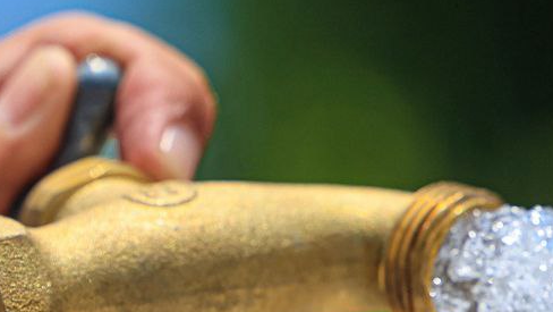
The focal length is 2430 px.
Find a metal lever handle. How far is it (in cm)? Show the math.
Location: (91, 110)
Opposite edges: (70, 162), (107, 58)
Span in the image = √((107 − 70)² + (162 − 58)²) = 110 px
True span ≈ 2.1 cm
Depth = focal length × true span / span in the image = 2430 × 2.1 / 110 = 46.4 cm
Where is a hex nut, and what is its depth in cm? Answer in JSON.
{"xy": [10, 301], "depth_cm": 37.4}
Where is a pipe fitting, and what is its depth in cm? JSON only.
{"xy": [197, 269], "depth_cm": 39.8}
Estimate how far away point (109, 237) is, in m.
0.392
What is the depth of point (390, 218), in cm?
42.0
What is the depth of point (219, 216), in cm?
40.4
